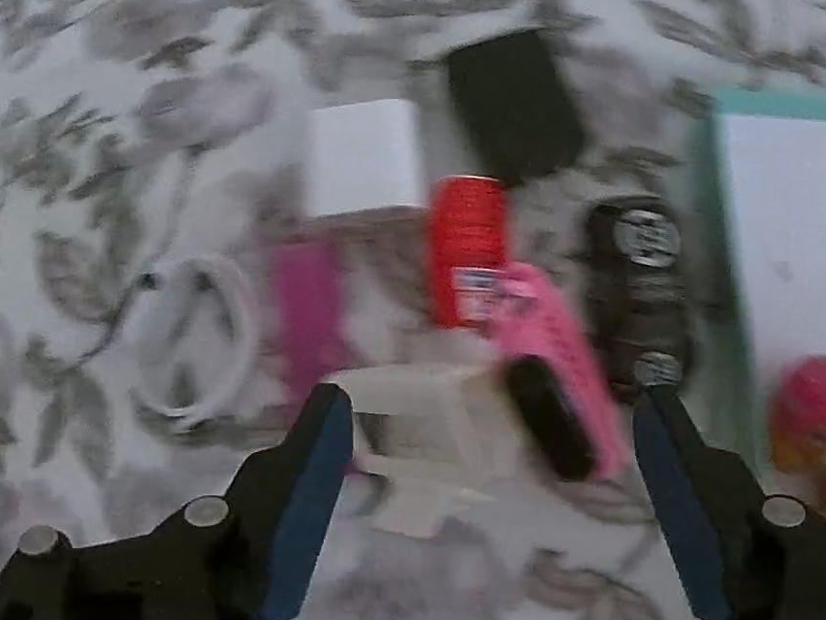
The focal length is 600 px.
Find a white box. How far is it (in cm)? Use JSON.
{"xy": [364, 161], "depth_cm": 19.4}
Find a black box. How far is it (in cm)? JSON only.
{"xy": [512, 113], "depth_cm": 20.2}
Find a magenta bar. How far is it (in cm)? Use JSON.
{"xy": [313, 326], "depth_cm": 18.9}
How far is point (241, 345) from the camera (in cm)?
19.4
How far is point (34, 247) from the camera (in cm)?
20.1
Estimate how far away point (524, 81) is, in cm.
20.7
